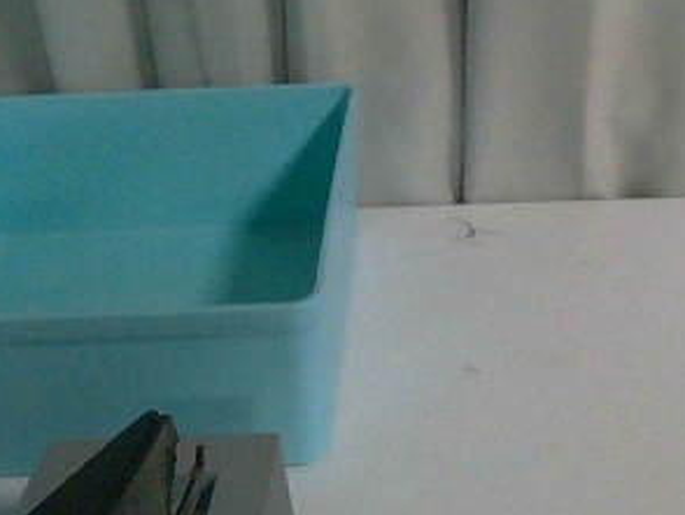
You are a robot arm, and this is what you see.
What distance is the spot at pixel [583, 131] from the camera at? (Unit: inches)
Approximately 23.5in
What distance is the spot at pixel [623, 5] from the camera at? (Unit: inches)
Approximately 21.5in
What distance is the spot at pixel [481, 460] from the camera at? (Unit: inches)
Approximately 17.7in
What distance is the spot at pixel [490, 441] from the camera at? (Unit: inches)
Approximately 18.1in
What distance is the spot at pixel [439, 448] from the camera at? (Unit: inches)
Approximately 18.0in
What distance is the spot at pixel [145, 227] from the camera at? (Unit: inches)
Approximately 25.4in
